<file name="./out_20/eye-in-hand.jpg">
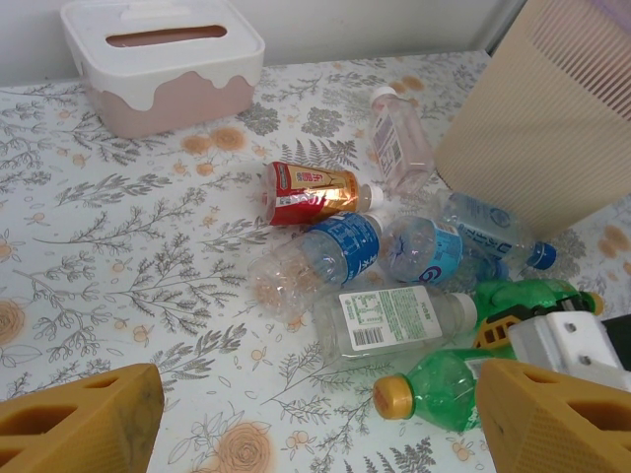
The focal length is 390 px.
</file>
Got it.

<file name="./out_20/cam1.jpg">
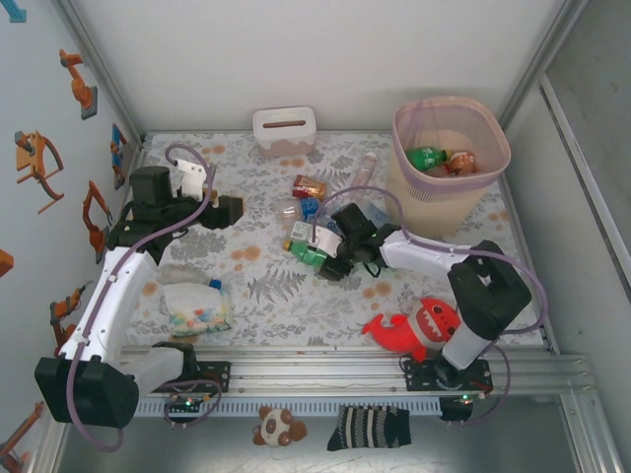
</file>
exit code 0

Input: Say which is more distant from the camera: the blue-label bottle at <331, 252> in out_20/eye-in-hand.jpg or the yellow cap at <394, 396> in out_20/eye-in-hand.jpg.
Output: the blue-label bottle
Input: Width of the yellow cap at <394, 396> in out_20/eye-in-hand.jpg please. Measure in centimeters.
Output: 3.2cm
